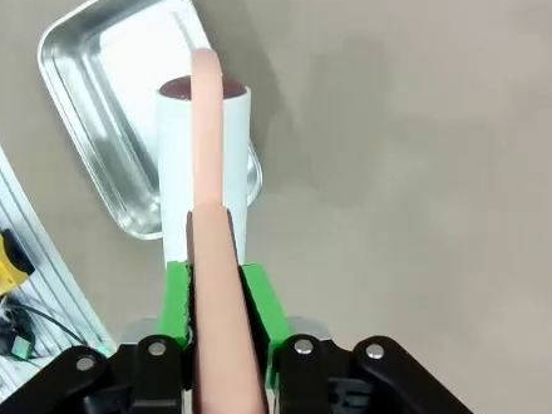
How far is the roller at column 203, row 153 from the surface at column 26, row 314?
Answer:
Around 64.1 cm.
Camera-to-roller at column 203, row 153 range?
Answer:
Around 17.9 cm.
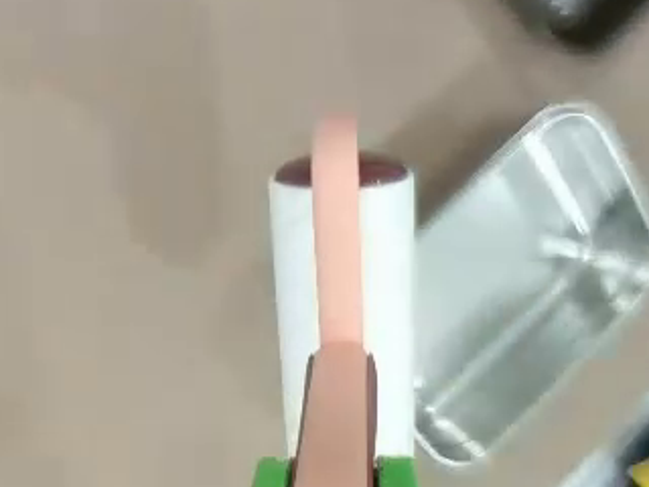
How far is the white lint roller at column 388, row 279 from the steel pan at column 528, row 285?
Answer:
Around 25.2 cm.
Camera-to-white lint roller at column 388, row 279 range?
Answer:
Around 21.3 cm.
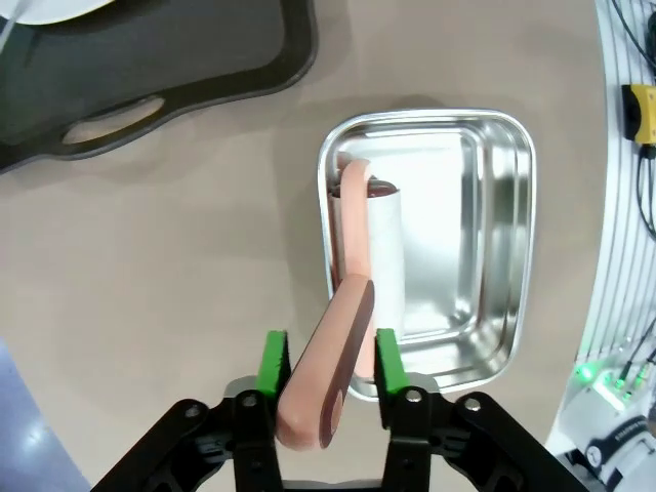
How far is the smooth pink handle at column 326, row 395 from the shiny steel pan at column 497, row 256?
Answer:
Around 18.8 cm.
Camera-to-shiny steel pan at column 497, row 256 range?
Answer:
Around 24.9 cm.
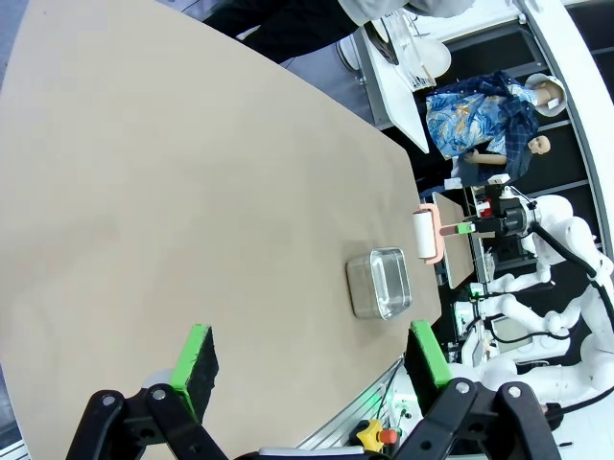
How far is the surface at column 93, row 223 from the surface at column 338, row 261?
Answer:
Around 41.4 cm.
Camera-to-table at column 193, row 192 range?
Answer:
Around 36.3 cm.
